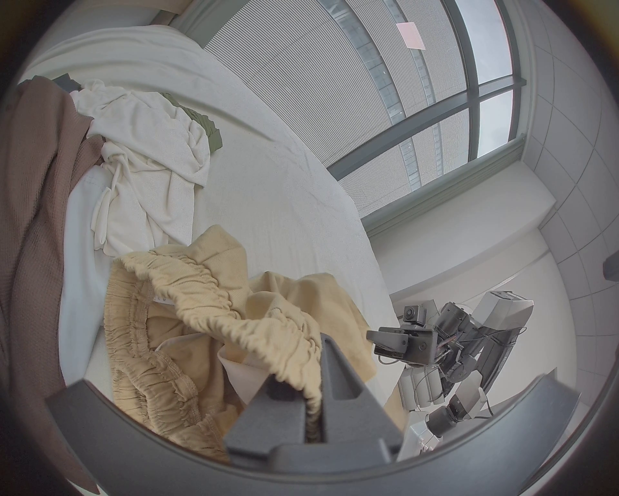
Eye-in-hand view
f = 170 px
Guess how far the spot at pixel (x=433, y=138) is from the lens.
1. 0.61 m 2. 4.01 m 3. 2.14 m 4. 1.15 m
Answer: 4
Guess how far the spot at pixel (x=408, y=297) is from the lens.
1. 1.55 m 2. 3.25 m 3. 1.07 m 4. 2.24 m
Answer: 4
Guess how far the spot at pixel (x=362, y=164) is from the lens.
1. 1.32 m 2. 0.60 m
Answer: 1
